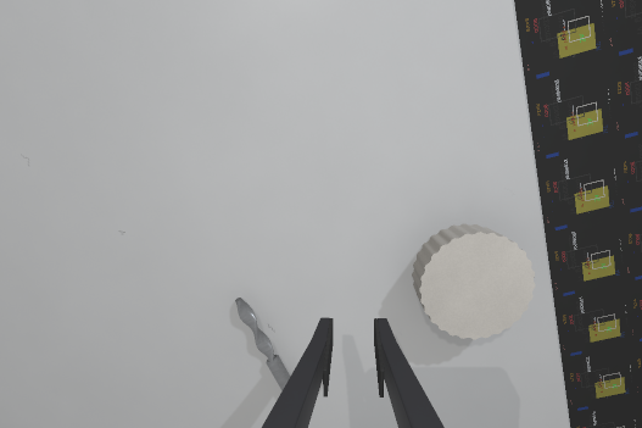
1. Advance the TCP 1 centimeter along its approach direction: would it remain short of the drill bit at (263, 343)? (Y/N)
Y
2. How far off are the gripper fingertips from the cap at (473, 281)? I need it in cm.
roughly 6 centimeters
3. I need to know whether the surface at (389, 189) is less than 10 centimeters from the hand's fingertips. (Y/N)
Y
